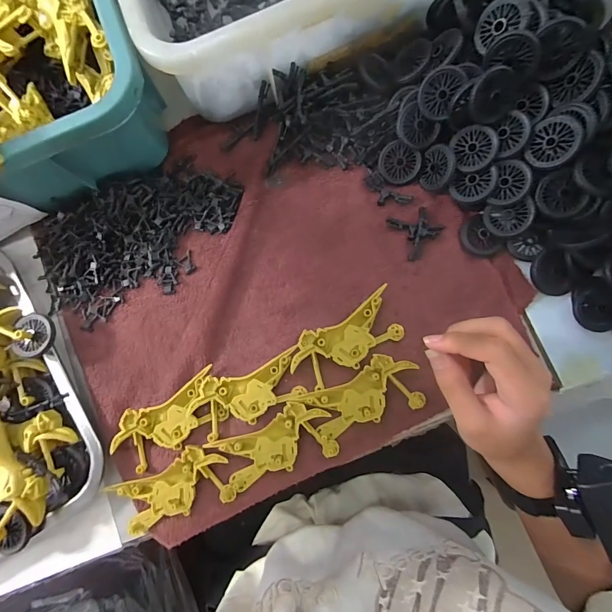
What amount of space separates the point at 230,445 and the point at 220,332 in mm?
97

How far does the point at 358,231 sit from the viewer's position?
32.0 centimetres

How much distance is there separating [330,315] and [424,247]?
0.103 meters

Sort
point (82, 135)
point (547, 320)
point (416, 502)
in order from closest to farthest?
point (82, 135) → point (547, 320) → point (416, 502)

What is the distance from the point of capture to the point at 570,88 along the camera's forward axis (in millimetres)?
265

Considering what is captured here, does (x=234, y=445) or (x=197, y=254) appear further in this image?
(x=197, y=254)

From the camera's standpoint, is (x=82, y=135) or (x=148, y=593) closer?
(x=82, y=135)

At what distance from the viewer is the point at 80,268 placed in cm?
32.3

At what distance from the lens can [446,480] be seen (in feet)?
1.452

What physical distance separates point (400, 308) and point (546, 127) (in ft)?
0.596

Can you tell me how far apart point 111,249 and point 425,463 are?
1.453 ft

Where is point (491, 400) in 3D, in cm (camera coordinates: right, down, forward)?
(13.0, 6.6, 24.1)

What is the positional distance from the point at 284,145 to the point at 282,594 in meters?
0.382

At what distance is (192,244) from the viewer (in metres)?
0.331

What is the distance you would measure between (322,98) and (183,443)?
332 millimetres

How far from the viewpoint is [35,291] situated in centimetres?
33.3

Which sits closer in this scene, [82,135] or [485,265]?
[82,135]

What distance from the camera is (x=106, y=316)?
0.324 meters

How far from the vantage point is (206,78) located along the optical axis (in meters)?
0.282

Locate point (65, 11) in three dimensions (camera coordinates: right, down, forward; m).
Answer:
(-0.201, -0.246, 0.288)

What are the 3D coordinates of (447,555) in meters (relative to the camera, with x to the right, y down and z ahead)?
(0.116, 0.205, 0.283)

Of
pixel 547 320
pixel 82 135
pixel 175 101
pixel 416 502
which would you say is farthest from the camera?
pixel 416 502

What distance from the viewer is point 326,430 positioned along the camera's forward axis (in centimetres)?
29.6
